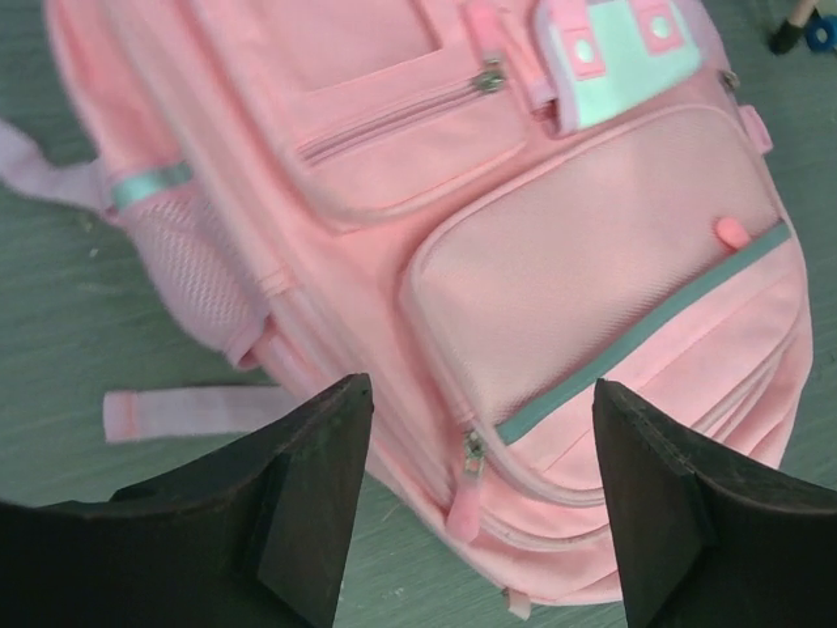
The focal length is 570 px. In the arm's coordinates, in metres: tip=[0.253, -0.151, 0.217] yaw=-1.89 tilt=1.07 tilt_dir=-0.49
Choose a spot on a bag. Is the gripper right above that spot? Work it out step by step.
Bag: pixel (589, 261)
Where the gripper would land: (418, 394)
Offset right in the image ≈ 0.079 m
Offset up in the image ≈ 0.062 m
Image right, in the arm's axes = (cos(yaw), sin(yaw)) = (cos(-1.89), sin(-1.89)) = (-0.314, -0.949)
Image up, in the arm's axes = (-sin(yaw), cos(yaw)) = (0.949, -0.314)
Move = offset right × image right + offset up × image up = 0.079 × (-0.314, -0.949) + 0.062 × (0.949, -0.314) = (0.034, -0.094) m
Target = tip + move = (0.253, -0.151) + (0.034, -0.094) = (0.287, -0.245) m
Length of the move = √(0.034² + (-0.094)²) = 0.100 m
Lined up (within 0.02 m)? 0.100 ≥ 0.02, so no
